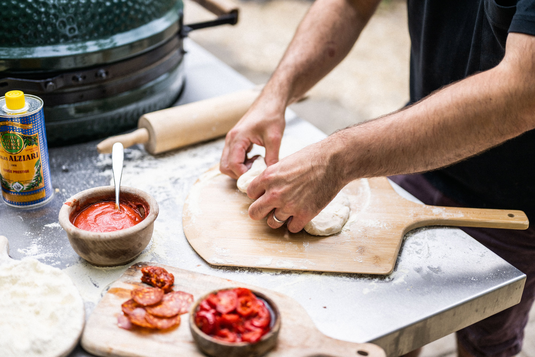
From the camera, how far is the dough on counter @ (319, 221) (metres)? Around 0.929 metres.
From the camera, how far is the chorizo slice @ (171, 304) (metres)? Around 0.789 metres.
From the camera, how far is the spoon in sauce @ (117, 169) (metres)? Around 0.919 metres.
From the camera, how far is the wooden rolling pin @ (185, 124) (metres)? Around 1.105 metres.
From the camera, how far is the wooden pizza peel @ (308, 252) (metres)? Around 0.898 metres.
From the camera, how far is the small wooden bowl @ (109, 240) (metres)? Around 0.809 metres.
